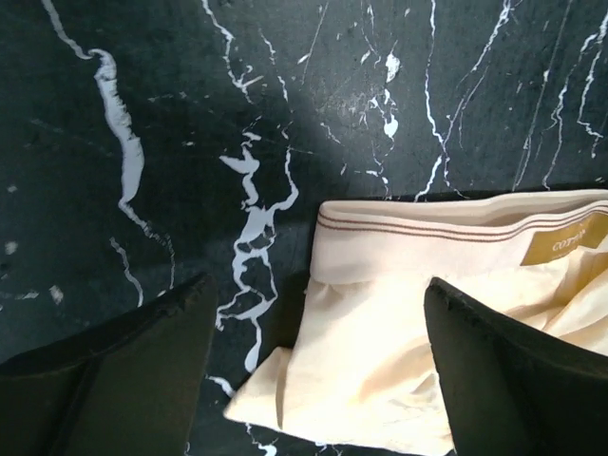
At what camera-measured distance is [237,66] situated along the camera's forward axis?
129 mm

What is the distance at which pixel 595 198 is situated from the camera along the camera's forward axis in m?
0.195

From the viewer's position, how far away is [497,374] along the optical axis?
0.269ft

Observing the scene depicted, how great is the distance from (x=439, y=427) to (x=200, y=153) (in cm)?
23.0

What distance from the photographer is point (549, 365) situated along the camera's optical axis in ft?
0.215

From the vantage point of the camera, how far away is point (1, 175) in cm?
12.9

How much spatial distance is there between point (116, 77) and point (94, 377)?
89 mm

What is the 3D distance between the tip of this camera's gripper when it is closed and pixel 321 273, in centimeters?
2.6

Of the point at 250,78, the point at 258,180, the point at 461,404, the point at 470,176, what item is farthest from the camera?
the point at 470,176

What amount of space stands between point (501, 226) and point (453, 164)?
37 mm

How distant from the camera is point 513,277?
210mm

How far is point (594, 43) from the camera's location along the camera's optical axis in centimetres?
15.8

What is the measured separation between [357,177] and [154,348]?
0.328 ft

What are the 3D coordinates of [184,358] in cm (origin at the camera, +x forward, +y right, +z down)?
(11.4, -3.3, 3.6)

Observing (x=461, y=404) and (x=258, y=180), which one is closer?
(x=461, y=404)

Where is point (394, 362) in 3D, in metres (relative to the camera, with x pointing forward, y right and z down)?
(0.219, 0.049, 0.073)

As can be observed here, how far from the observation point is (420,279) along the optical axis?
0.187m

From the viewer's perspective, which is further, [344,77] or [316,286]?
[316,286]

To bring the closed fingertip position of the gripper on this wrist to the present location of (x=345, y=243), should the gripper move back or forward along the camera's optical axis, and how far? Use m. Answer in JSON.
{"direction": "forward", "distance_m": 0.019}

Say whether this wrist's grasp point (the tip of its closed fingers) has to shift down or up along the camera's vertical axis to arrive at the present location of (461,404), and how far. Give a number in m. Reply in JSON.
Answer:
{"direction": "down", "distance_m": 0.027}

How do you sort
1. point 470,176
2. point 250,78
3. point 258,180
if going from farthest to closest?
1. point 470,176
2. point 258,180
3. point 250,78

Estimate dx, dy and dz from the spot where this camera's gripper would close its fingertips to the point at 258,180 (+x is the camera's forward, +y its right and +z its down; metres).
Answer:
(0.003, -0.022, -0.036)

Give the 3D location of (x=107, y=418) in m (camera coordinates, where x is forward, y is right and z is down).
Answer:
(0.075, -0.035, 0.034)

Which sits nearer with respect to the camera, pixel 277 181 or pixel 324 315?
pixel 277 181

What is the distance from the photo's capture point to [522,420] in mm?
71

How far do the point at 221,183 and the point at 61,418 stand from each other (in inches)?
3.85

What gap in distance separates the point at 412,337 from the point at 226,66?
0.158 meters
